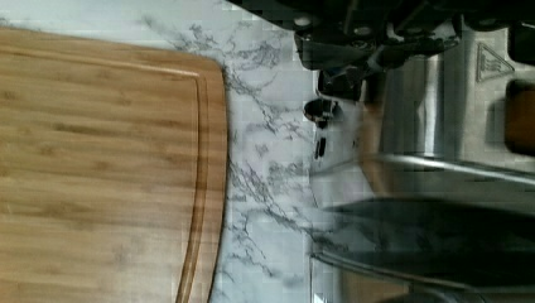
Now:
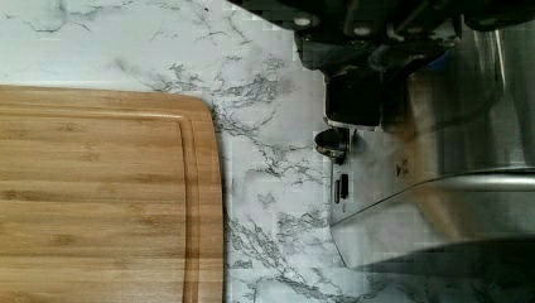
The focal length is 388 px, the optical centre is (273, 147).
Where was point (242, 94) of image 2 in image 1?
[250, 57]
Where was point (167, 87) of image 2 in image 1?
[186, 46]
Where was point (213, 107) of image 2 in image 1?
[224, 67]
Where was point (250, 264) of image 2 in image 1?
[244, 198]
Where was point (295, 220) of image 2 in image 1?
[283, 168]
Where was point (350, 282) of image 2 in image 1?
[319, 219]
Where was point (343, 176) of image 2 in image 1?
[322, 139]
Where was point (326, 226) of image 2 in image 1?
[306, 175]
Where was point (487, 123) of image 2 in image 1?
[414, 122]
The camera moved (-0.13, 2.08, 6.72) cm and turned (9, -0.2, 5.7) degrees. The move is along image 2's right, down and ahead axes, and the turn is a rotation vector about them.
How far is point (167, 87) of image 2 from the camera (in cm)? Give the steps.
Match in image 1: (186, 46)
Lens distortion: small
With the camera's turn undone = (186, 46) rotated by (-9, 0.2, -5.7) degrees = (183, 118)
Parallax in y = 118 - 87 = 31 px
Pixels from centre = 118 - 147 = -29 px
Depth = (focal length * move down - pixels from centre * move ahead) / parallax = (388 * 2.08 - (-29) * 6.72) / 31 = (807.04 - (-194.88)) / 31 = 1001.92 / 31 = 32.3 cm
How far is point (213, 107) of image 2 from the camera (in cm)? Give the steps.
Match in image 1: (224, 67)
Lens distortion: small
With the camera's turn undone = (224, 67) rotated by (-9, 0.2, -5.7) degrees = (222, 134)
Parallax in y = 134 - 107 = 27 px
Pixels from centre = 134 - 147 = -13 px
Depth = (focal length * move down - pixels from centre * move ahead) / parallax = (388 * 2.08 - (-13) * 6.72) / 27 = (807.04 - (-87.36)) / 27 = 894.4 / 27 = 33.1 cm
